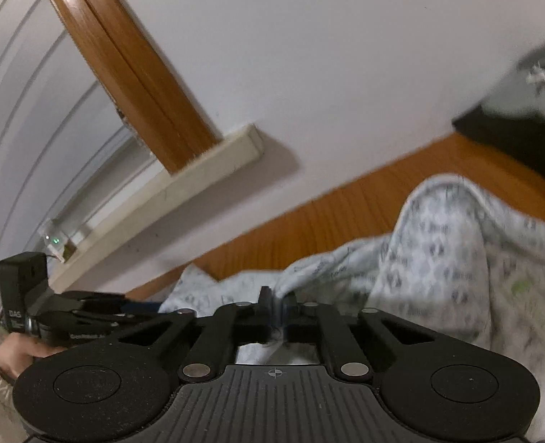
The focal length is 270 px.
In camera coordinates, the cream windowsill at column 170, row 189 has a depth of 27 cm.
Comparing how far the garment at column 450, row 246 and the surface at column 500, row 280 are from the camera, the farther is the garment at column 450, row 246.
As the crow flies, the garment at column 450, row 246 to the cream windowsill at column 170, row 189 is 25 cm.
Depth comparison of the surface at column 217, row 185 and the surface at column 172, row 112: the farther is the surface at column 217, row 185.
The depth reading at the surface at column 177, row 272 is 35 cm.
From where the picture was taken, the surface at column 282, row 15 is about 21 cm away.
